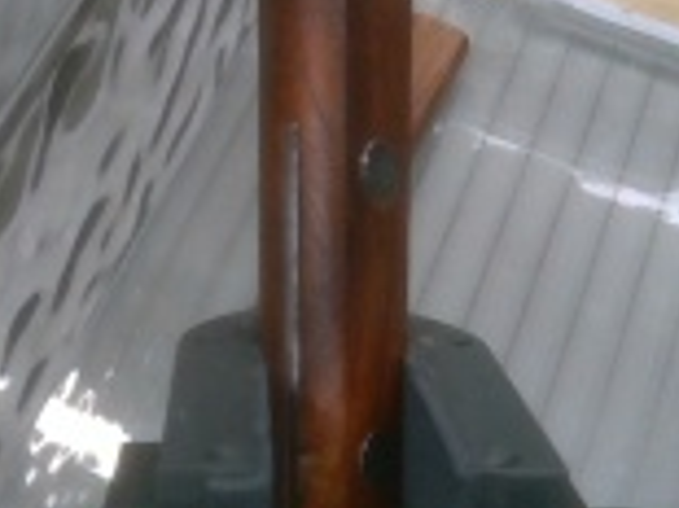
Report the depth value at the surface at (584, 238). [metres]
0.214 metres.
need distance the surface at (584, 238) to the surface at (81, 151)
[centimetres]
11.5 centimetres
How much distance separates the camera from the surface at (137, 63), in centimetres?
16.0 centimetres from the camera.
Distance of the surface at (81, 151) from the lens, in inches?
The camera is 5.9 inches from the surface at (81, 151).
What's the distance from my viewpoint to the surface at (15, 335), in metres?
Close to 0.148 metres.
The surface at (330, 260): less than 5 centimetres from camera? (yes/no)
no
